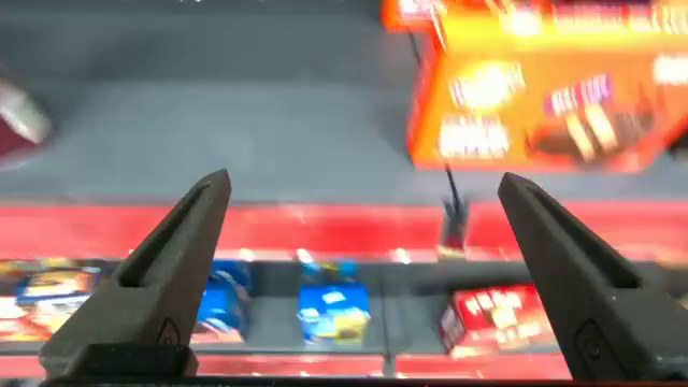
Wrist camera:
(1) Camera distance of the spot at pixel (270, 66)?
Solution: 34.8 cm
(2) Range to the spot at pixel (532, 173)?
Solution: 26.4 cm
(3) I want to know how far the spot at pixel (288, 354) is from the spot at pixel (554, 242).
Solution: 54.6 cm
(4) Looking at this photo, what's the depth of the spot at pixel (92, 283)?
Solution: 46.3 cm
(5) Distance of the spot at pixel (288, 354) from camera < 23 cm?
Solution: No
